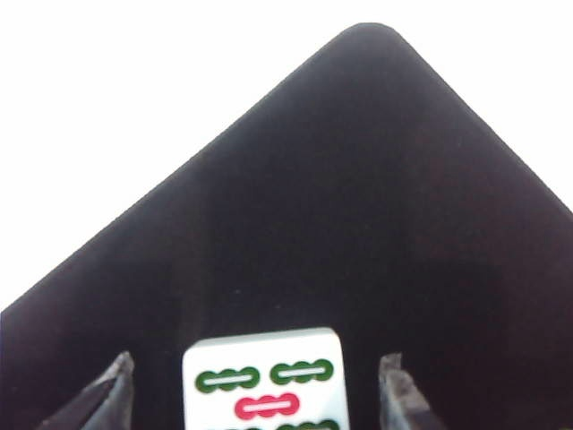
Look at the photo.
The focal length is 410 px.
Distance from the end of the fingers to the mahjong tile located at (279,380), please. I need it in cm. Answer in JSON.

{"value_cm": 1.8}

